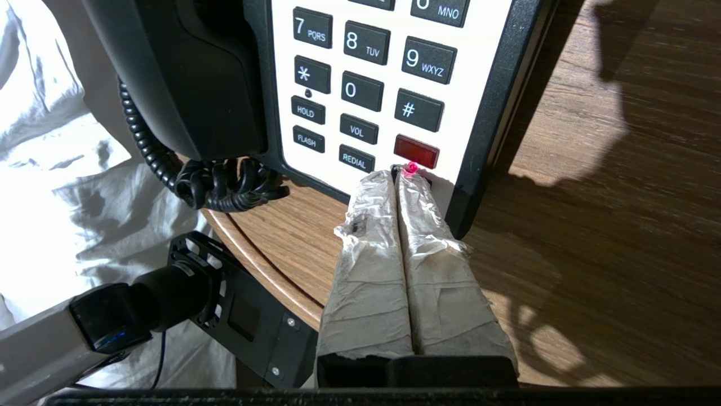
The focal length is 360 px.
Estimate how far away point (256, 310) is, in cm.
50.7
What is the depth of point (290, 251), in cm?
22.4
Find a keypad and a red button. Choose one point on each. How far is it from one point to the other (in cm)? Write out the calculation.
Keypad: pixel (366, 38), depth ≈ 10.1 cm
Red button: pixel (419, 153), depth ≈ 11.4 cm
Difference across the image ≈ 3.5 cm
Depth difference = 11.4 − 10.1 = 1.3 cm
Distance = √(difference across the image² + depth difference²) = √(3.5² + 1.3²) = 3.7 cm
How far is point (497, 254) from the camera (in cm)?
15.0
